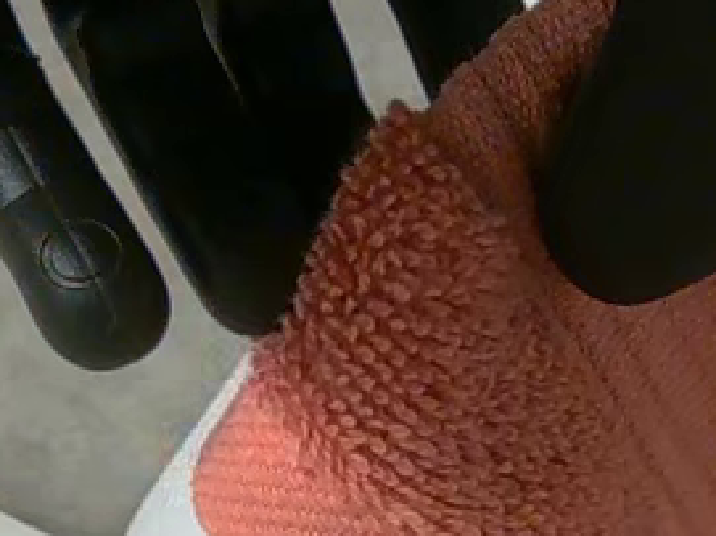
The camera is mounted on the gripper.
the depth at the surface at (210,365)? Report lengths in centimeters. about 68.9 cm
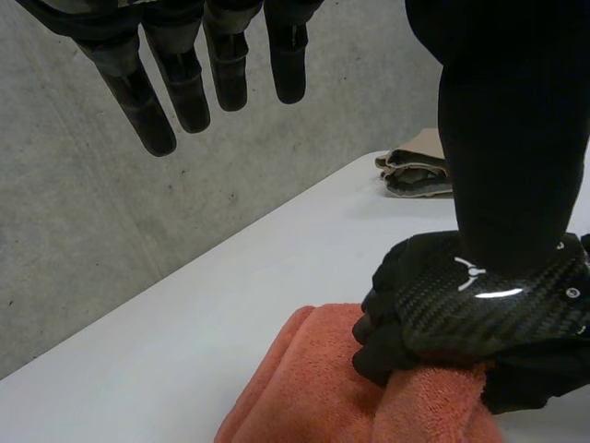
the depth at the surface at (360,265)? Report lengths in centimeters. about 49.5 cm
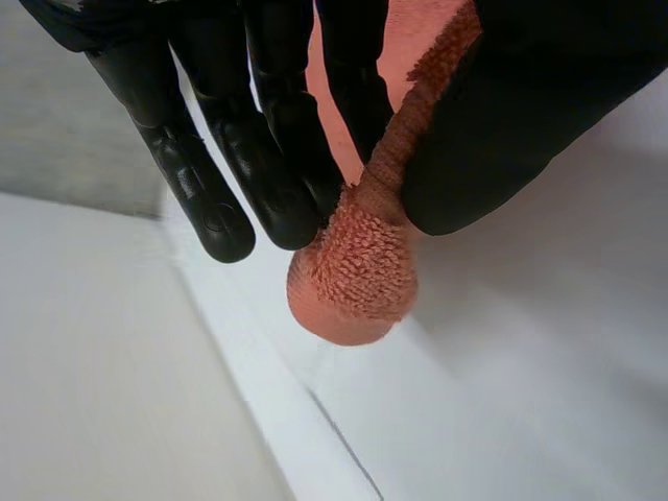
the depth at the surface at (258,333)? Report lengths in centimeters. about 37.8 cm
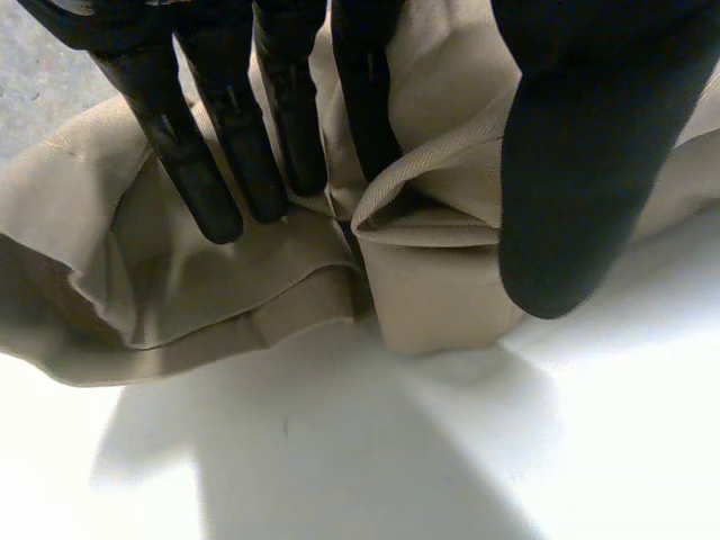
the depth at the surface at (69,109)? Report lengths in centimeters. about 51.0 cm
